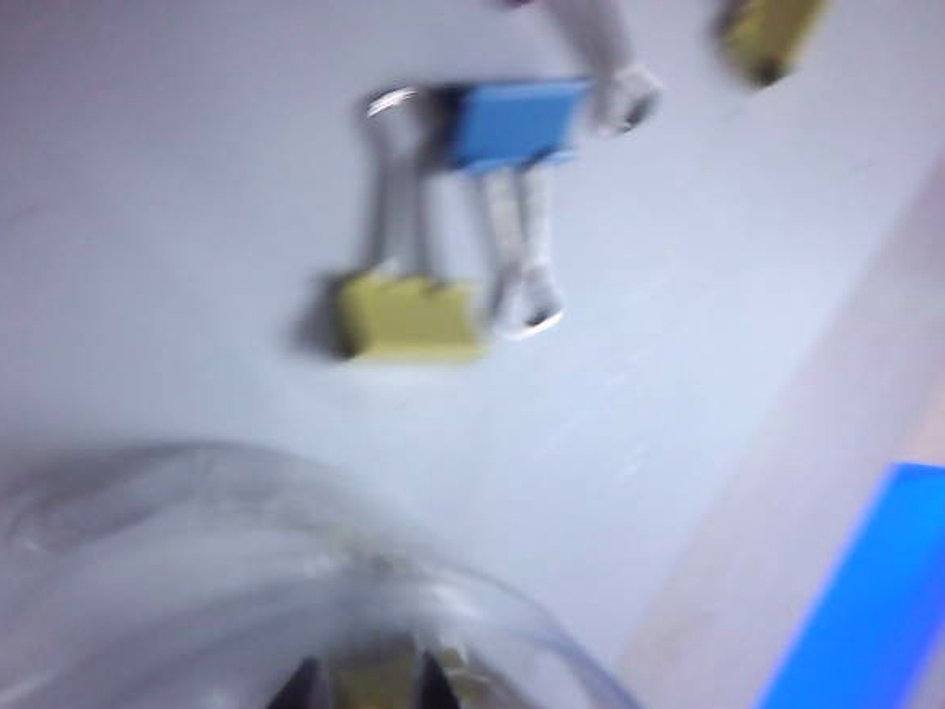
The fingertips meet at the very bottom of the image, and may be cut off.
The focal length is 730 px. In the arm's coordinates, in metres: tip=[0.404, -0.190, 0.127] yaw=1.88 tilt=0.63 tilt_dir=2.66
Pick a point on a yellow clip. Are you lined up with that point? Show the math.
Yellow clip: at (397, 320)
Going straight down, the gripper lands at: (281, 569)
Offset right in the image ≈ 0.018 m
Offset up in the image ≈ 0.047 m
Image right, in the arm's axes = (cos(yaw), sin(yaw)) = (cos(1.88), sin(1.88)) = (-0.304, 0.953)
Image up, in the arm's axes = (-sin(yaw), cos(yaw)) = (-0.953, -0.304)
Move = offset right * image right + offset up * image up = 0.018 * (-0.304, 0.953) + 0.047 * (-0.953, -0.304) = (-0.050, 0.003) m
New position = tip + move = (0.404, -0.190) + (-0.050, 0.003) = (0.354, -0.187) m
Length of the move = sqrt((-0.050)^2 + 0.003^2) = 0.050 m
Lined up (within 0.02 m)? 0.050 >= 0.02, so no
